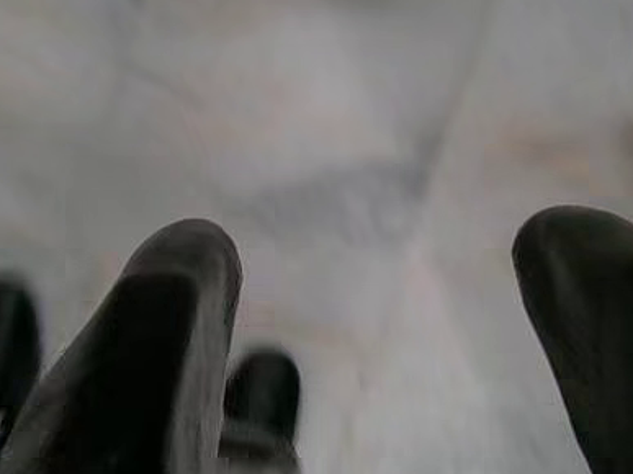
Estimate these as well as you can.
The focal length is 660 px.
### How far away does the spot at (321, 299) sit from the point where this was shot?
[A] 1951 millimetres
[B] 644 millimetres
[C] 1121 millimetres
B

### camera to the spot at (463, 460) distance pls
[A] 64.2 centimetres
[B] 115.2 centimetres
A

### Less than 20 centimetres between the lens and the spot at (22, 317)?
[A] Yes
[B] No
B

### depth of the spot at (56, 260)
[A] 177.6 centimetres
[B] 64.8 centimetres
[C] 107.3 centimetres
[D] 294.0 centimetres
B

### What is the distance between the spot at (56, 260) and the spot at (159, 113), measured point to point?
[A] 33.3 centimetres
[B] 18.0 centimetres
B

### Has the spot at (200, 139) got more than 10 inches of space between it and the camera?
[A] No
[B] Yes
B

